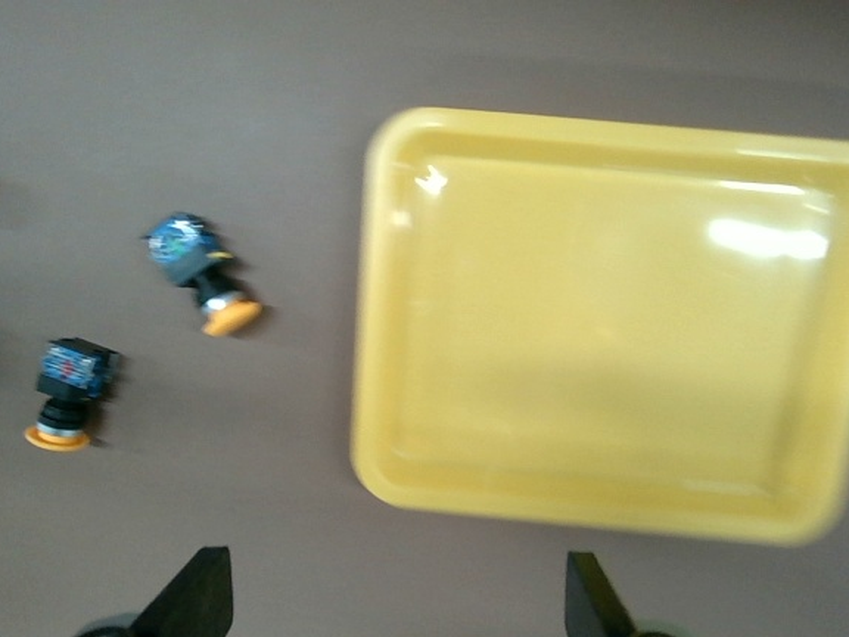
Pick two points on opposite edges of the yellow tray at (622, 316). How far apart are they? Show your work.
Actual size ≈ 27.1 cm
Edges: (607, 527), (641, 126)
Size in the image = sqrt((641 - 607)^2 + (527 - 126)^2) = 402 px
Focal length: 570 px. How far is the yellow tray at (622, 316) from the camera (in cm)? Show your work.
Distance = focal length * actual size / size in the image = 570 * 27.1 / 402 = 38.4 cm
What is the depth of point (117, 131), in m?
0.390
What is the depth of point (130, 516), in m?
0.441
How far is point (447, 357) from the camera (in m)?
0.407
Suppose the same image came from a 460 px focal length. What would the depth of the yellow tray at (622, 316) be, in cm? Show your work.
Distance = focal length * actual size / size in the image = 460 * 27.1 / 402 = 31.0 cm
